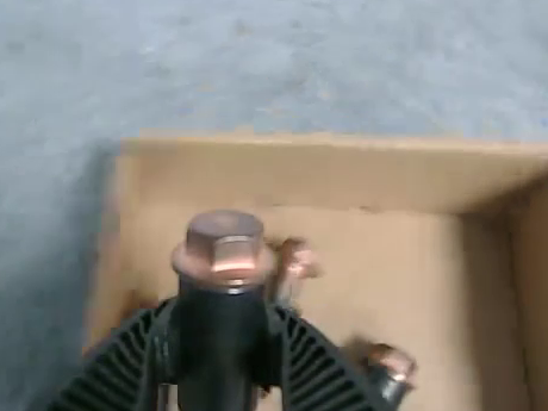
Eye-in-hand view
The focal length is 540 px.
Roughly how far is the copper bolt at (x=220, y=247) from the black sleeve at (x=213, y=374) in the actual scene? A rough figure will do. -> Close to 3 cm.
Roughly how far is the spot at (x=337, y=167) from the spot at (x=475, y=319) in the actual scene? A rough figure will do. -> approx 8 cm
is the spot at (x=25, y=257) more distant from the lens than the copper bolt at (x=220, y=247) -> Yes
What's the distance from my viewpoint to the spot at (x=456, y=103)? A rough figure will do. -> The spot at (x=456, y=103) sits about 26 cm away.
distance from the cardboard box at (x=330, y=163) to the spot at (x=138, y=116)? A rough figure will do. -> I'd say 11 cm.
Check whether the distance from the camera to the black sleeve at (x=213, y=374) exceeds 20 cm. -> No
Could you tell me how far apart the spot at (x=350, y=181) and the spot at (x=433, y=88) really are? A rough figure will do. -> 9 cm
